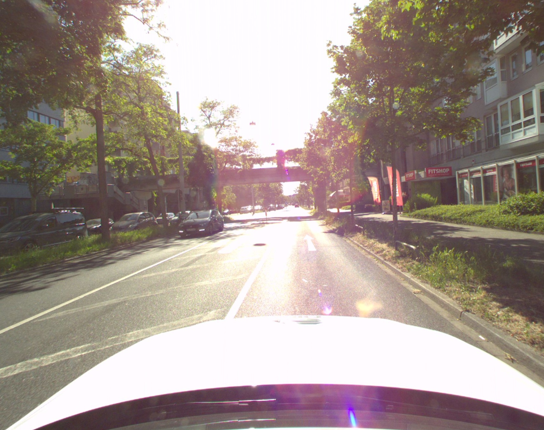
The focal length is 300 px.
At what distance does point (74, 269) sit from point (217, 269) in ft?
15.6

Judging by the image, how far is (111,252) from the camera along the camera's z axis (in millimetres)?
12888

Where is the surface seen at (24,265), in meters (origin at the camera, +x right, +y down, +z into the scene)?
(-7.31, 1.45, 9.57)

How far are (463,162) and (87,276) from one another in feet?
79.1

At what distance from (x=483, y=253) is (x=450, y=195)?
2893cm

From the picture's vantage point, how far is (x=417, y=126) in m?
7.82

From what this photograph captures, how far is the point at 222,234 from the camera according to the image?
654 inches

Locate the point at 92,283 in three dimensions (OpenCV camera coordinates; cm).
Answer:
(-382, 145, 685)

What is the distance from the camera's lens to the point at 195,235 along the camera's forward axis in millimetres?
17511

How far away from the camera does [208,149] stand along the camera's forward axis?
3439cm

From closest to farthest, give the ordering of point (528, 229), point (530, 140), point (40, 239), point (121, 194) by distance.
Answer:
point (528, 229), point (40, 239), point (530, 140), point (121, 194)

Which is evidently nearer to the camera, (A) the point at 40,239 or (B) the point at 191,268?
(B) the point at 191,268

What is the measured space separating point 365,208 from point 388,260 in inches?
946

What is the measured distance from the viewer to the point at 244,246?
11248 millimetres

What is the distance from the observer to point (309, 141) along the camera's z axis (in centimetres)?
2181

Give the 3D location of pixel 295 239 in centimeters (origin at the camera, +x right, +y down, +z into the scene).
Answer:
(105, 100, 1267)

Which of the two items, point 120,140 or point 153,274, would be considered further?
point 120,140

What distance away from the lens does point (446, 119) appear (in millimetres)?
7736

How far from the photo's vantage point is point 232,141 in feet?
111

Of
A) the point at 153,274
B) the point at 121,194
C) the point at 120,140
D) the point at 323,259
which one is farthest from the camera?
the point at 121,194

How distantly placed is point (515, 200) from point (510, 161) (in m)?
5.79

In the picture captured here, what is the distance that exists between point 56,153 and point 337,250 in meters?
23.7

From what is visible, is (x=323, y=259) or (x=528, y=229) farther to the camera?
(x=528, y=229)
